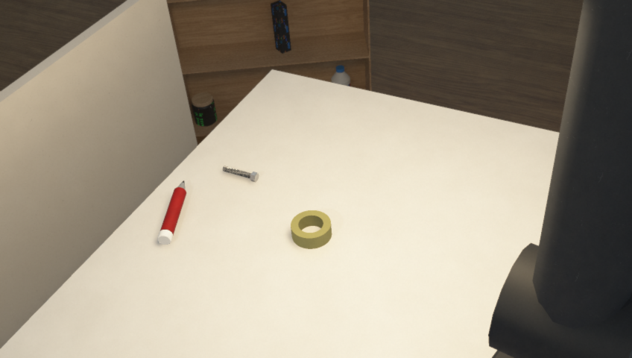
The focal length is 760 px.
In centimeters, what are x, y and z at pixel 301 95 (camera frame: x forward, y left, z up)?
(122.3, 2.3, 13.5)

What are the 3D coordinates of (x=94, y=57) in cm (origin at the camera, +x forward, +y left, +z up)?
(119.5, 34.9, 19.1)

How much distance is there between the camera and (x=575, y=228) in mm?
570

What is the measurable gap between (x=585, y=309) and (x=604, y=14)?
0.254 m

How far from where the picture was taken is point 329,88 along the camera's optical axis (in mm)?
1232

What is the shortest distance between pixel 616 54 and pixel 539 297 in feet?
0.794

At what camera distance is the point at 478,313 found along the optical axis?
86.1 centimetres

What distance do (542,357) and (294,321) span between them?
311 mm

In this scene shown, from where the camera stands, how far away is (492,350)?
821mm

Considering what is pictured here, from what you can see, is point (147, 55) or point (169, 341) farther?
point (147, 55)

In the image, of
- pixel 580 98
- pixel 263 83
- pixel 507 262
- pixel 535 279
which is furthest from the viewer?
pixel 263 83

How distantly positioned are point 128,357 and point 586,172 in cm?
54.7

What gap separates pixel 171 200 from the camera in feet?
3.360

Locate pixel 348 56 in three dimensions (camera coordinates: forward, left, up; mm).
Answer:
(2550, -109, 412)

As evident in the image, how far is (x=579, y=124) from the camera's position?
0.525 m

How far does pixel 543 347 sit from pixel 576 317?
44 millimetres

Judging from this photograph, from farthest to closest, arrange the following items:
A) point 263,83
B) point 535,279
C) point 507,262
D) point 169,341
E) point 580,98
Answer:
point 263,83 > point 507,262 > point 169,341 > point 535,279 > point 580,98

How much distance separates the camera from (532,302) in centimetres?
64.6

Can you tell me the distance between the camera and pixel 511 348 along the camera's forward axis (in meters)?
0.669

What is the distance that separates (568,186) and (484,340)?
0.323m

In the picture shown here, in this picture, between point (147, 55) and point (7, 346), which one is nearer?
point (7, 346)

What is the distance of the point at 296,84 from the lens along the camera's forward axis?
4.093 ft

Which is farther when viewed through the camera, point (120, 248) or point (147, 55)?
point (147, 55)
